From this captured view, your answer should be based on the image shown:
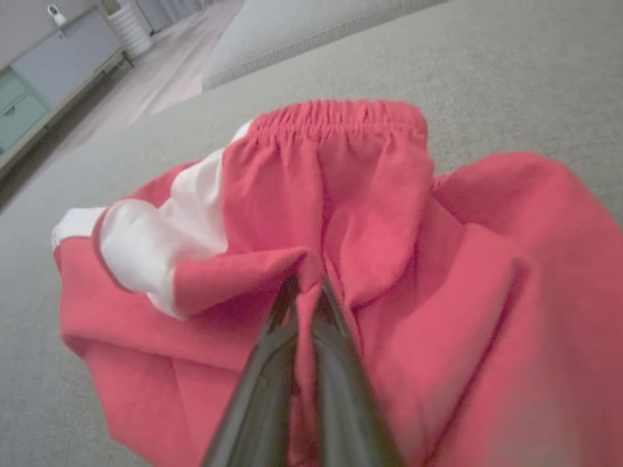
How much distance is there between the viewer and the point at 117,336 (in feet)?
0.369

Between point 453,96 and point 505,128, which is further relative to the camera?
point 453,96

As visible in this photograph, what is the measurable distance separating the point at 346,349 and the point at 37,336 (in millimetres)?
241

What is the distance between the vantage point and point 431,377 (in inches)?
2.84

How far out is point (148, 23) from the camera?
3.531 metres

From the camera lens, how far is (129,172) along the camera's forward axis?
0.303 meters

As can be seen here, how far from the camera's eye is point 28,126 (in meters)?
1.882

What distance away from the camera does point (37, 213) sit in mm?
344

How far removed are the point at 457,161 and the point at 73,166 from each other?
18.03 inches

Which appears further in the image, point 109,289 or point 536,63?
point 536,63

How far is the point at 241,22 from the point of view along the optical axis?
638 millimetres

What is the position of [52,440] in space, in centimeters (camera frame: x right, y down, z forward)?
(-13.9, 11.1, 15.3)

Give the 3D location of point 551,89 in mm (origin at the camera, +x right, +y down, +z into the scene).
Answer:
(119, -71, 163)

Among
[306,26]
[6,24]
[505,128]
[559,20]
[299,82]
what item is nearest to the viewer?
[505,128]

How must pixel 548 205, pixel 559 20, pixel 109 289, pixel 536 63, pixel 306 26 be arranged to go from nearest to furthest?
pixel 548 205, pixel 109 289, pixel 536 63, pixel 559 20, pixel 306 26

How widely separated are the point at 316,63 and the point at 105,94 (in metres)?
2.893

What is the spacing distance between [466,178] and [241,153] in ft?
0.254

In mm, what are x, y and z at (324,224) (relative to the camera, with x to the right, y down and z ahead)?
(4, -3, 104)

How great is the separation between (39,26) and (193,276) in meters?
3.411

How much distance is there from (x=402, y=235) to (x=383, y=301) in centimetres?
2.0

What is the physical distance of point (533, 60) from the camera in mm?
183

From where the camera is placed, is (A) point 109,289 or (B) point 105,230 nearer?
(B) point 105,230

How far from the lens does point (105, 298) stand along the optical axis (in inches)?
5.01
